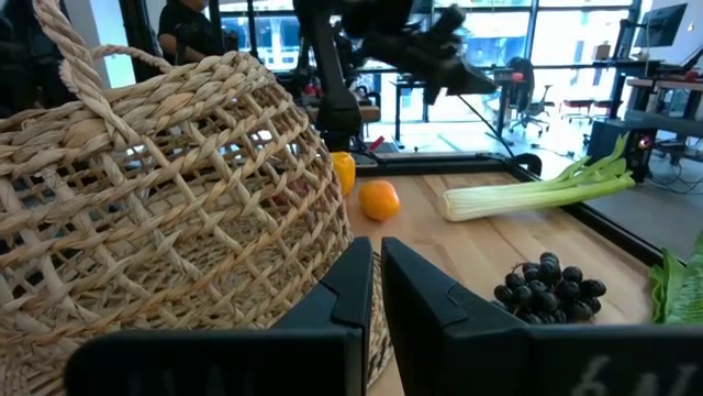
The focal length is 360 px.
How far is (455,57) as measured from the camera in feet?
1.52

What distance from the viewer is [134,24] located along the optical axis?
648mm

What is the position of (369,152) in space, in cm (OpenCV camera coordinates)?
(4.0, -10.5, 80.4)

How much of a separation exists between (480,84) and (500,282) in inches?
10.31

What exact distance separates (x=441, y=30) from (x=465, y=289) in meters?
0.48

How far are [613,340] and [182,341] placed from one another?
4.3 centimetres

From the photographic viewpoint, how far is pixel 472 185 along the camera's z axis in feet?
2.27

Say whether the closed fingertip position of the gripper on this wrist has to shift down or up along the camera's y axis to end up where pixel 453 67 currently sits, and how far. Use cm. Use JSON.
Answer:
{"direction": "up", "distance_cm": 19.0}

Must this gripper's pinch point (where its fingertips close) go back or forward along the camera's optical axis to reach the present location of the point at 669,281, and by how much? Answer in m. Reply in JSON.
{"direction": "forward", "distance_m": 0.237}

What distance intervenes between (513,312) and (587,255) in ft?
0.59

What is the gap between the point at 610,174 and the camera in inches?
22.75

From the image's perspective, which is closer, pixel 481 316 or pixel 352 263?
pixel 481 316

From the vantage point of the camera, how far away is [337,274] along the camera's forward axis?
7.9 centimetres

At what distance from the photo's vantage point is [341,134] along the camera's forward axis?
72.7cm

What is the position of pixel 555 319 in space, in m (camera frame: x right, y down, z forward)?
(0.174, 0.103, 0.303)

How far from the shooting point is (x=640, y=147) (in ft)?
10.05

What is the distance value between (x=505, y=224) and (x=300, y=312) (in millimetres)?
504

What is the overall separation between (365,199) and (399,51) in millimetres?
216

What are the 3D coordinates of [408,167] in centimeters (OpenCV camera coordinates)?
(12.0, -6.7, 76.0)

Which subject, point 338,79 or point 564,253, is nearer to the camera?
point 564,253

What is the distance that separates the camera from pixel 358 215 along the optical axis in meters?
0.56

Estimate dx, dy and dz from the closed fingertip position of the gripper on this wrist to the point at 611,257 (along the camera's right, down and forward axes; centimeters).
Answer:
(29.7, 5.1, 31.0)

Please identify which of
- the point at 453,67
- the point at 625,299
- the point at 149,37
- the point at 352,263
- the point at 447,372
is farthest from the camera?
the point at 149,37

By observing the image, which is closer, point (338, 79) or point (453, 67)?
point (453, 67)

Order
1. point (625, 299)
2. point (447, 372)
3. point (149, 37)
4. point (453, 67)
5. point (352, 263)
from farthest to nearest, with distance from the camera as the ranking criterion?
point (149, 37)
point (453, 67)
point (625, 299)
point (352, 263)
point (447, 372)

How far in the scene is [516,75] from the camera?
3457mm

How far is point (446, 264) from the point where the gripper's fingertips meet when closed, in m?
0.33
